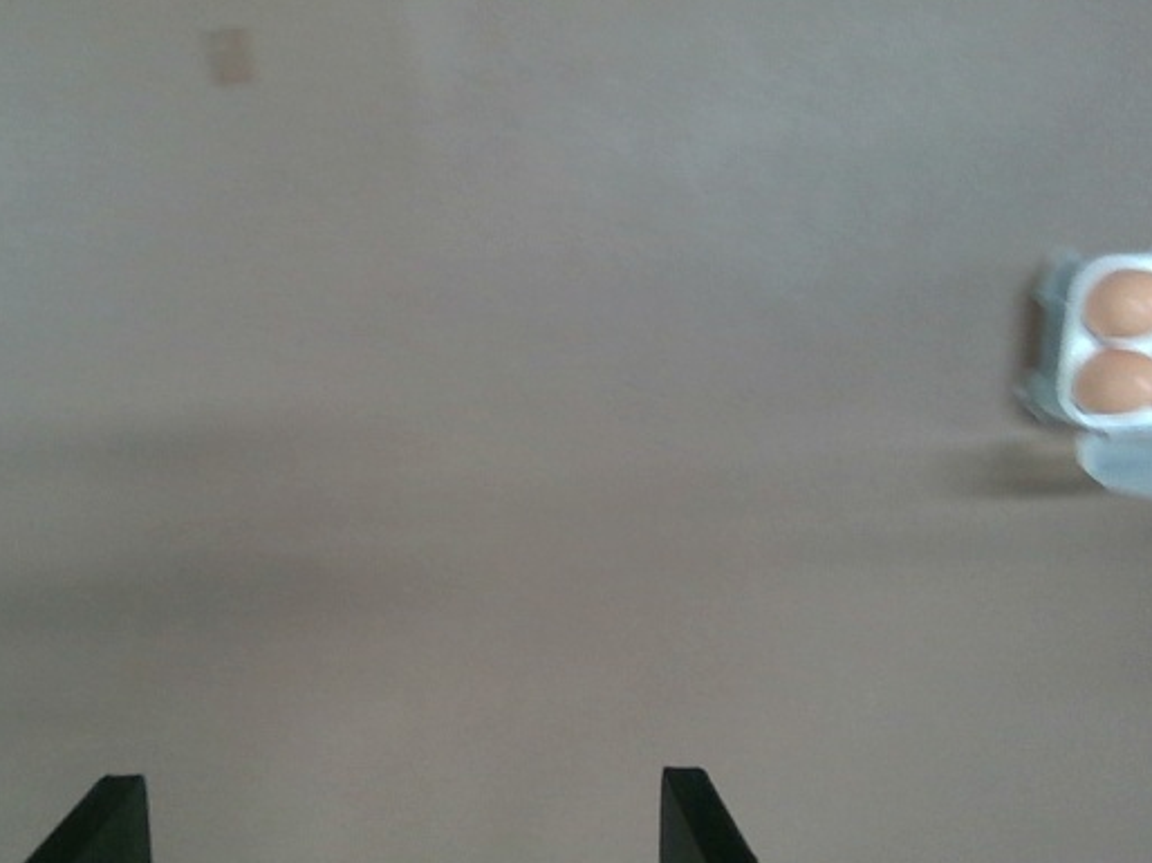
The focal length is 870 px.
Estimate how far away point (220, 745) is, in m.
0.58
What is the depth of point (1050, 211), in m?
0.52
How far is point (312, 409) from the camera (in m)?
0.53
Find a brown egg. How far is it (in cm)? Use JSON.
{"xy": [1132, 303], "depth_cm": 47.5}
